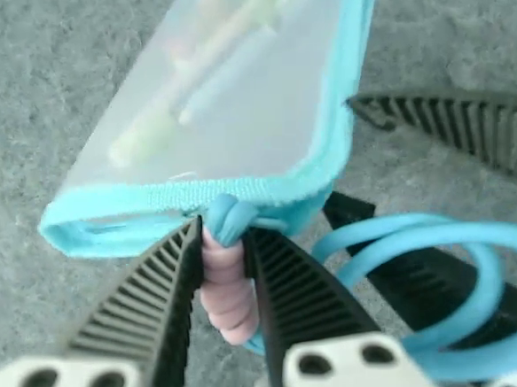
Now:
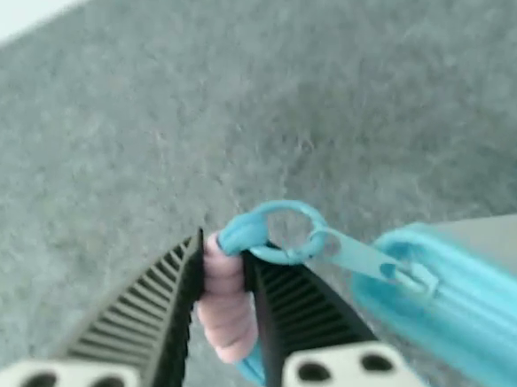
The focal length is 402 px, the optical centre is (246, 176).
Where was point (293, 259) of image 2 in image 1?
moved
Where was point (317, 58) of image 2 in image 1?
out of view
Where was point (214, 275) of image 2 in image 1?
moved
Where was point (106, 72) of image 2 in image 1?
out of view
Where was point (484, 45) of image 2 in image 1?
out of view
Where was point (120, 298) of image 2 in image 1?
on the gripper
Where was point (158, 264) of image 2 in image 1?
on the gripper
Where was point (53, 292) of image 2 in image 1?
out of view
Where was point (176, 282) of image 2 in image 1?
on the gripper
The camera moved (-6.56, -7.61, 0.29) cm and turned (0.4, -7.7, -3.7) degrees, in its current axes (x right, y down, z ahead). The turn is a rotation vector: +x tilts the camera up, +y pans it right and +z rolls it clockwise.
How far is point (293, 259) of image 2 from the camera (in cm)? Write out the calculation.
In image 1: it moved, so can't triangulate
Estimated depth ~ 10.8 cm
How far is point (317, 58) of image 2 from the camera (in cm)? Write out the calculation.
In image 1: out of view, so can't triangulate
Estimated depth ~ 27.0 cm
